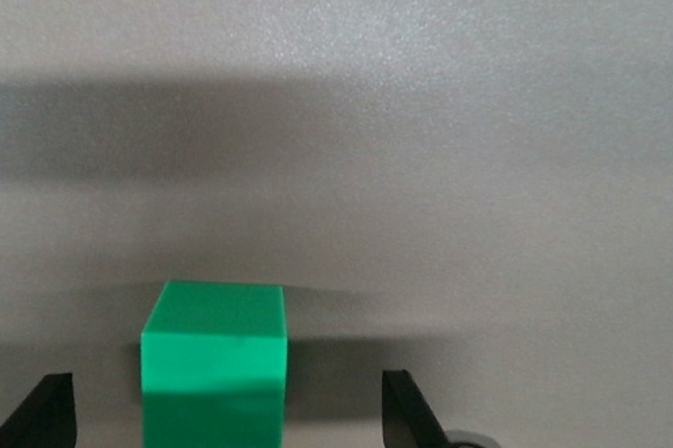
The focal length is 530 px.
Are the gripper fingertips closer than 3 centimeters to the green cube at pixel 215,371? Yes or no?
No
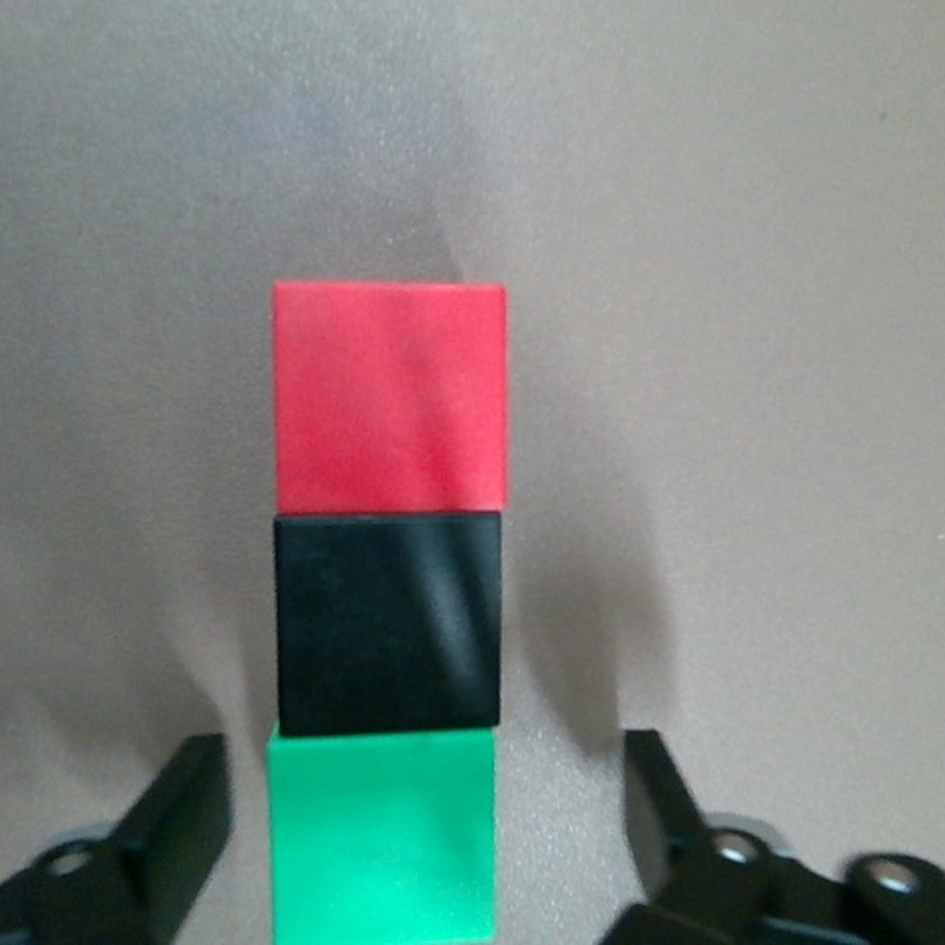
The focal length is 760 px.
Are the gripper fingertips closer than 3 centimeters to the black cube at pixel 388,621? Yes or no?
No
